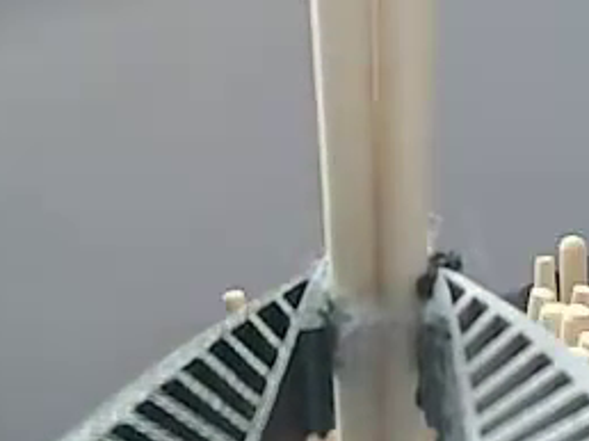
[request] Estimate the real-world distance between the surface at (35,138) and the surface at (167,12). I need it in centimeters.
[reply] ~6.5 centimeters
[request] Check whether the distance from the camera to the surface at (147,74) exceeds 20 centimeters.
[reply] Yes
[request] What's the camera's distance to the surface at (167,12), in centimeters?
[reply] ~36.7 centimeters
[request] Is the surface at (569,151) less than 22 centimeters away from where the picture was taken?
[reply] No
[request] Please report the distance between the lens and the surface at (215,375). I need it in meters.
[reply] ~0.110 meters
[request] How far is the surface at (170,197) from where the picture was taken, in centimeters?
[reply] ~40.5 centimeters
